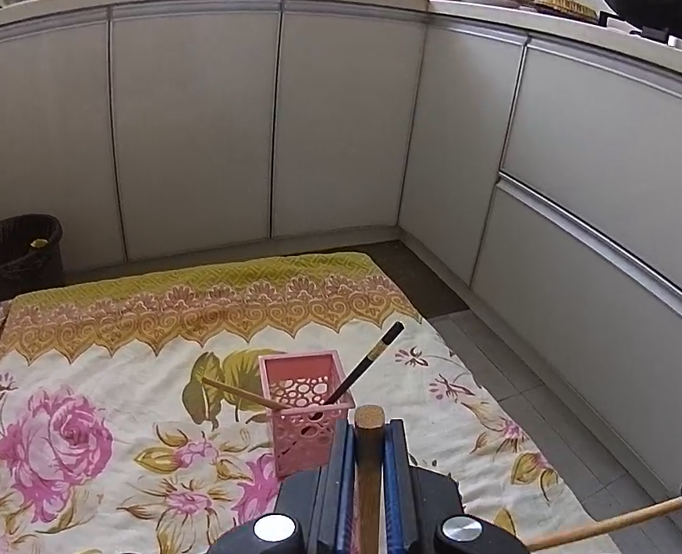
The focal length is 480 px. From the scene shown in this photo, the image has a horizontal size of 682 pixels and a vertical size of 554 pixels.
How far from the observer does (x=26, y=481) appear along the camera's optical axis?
392 mm

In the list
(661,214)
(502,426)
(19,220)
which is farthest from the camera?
(19,220)

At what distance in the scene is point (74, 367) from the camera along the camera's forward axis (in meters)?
0.53

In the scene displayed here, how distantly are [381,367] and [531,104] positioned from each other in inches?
26.05

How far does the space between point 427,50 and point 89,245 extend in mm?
1026

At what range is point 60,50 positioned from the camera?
0.85 meters

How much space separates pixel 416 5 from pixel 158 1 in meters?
0.65

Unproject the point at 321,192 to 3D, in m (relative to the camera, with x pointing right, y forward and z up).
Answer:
(-0.055, 1.342, 0.238)

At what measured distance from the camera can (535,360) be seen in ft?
3.45

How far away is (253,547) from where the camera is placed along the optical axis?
0.07m

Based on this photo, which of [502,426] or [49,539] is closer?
[49,539]

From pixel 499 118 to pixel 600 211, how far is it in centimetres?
33.8

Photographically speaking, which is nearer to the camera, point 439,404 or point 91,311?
point 439,404

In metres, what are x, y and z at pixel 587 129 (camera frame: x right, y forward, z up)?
(0.452, 0.787, 0.286)

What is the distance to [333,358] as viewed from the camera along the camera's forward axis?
464 millimetres

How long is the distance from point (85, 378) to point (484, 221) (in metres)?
0.92

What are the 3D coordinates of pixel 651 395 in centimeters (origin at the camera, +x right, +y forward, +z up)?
(55.9, 72.0, -20.5)

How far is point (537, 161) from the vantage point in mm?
921

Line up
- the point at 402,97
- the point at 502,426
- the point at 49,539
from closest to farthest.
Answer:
the point at 49,539
the point at 502,426
the point at 402,97

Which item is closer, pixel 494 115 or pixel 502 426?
pixel 502 426

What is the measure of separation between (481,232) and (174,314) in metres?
0.77

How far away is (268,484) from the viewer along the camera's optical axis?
44.1cm

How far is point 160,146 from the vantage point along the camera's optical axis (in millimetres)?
1080
